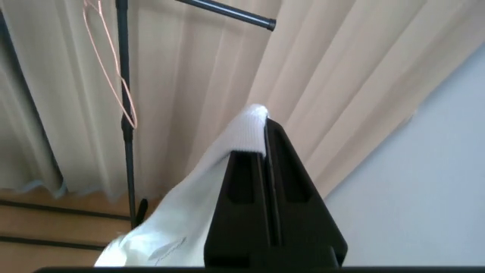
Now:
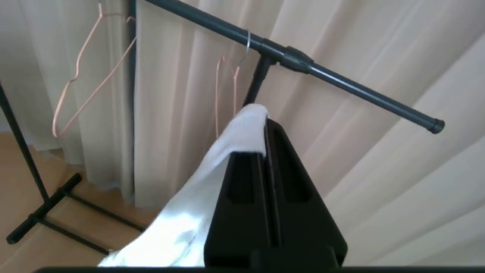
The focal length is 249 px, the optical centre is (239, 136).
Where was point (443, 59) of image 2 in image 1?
out of view
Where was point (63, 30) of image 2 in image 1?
out of view
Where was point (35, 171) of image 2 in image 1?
out of view
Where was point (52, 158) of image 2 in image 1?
out of view
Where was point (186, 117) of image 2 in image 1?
[83, 75]
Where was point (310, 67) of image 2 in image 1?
out of view
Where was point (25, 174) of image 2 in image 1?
out of view
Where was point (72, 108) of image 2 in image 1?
out of view
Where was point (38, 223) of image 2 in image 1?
out of view
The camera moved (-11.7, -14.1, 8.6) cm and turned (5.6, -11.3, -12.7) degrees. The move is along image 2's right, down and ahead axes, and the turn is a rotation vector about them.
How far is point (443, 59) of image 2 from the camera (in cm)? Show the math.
Match in image 1: out of view, so can't triangulate
Depth by eye ≈ 49.5 cm
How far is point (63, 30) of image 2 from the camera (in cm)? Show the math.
Match in image 1: out of view, so can't triangulate
Depth by eye ≈ 75.2 cm
